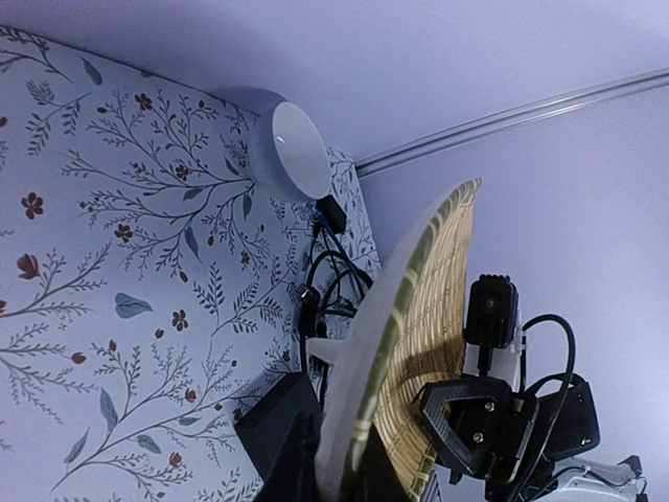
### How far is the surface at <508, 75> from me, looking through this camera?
46.1 centimeters

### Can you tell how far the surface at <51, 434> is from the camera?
14.5 centimeters

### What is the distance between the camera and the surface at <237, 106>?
40.3 centimeters

